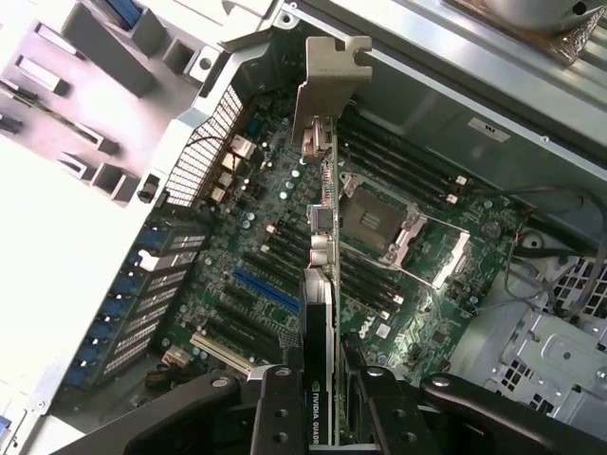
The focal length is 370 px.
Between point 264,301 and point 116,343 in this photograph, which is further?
point 264,301

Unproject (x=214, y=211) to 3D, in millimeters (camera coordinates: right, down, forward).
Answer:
(-93, -22, 397)

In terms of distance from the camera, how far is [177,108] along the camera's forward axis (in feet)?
1.37

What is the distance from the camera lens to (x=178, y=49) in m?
0.38

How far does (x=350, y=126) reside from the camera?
391mm

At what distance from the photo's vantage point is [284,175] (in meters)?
0.40

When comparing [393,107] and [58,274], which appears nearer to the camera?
[393,107]

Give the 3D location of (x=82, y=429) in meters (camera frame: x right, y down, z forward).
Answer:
(-0.155, 0.140, 0.261)

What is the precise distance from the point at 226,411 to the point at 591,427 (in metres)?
0.36

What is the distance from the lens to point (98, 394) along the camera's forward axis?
30.0 centimetres

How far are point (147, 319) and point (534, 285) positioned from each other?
399 mm

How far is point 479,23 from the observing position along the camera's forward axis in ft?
1.34

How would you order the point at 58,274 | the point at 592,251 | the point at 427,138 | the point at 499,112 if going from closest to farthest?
the point at 499,112, the point at 427,138, the point at 592,251, the point at 58,274

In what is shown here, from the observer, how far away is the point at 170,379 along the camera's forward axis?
34.0 centimetres

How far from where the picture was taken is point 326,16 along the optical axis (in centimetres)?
24.7

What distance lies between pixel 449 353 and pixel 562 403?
0.339 ft

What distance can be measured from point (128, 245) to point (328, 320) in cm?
17.1

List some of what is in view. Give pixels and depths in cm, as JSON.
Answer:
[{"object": "silver bracket", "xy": [328, 76], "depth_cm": 12.5}, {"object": "CPU socket", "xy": [380, 222], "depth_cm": 39.0}]
